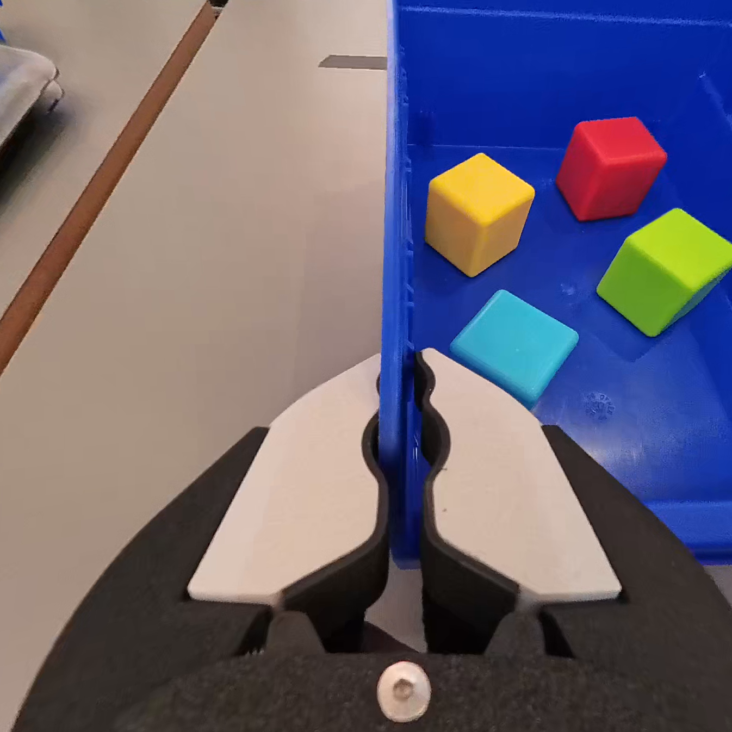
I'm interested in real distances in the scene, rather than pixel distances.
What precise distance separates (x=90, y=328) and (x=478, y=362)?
224 mm

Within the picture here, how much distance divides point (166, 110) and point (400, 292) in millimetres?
373

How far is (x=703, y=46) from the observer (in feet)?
0.82

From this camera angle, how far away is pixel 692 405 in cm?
20.0

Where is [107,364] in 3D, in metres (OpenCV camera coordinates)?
(-0.138, 0.000, 0.256)

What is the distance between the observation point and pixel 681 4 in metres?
0.24

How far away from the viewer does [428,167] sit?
298mm

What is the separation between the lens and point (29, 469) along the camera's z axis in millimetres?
224

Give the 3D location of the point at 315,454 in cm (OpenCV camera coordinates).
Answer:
(-0.9, 1.8, 8.8)

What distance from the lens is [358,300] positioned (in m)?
0.27

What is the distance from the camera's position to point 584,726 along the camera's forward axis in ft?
0.14

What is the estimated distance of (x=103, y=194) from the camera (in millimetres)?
356

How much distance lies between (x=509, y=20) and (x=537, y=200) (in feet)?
0.32

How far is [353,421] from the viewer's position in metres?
0.10

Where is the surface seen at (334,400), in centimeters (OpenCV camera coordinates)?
(-0.6, 0.8, 10.4)

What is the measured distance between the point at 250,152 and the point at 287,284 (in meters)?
0.15

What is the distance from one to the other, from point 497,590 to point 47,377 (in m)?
0.27
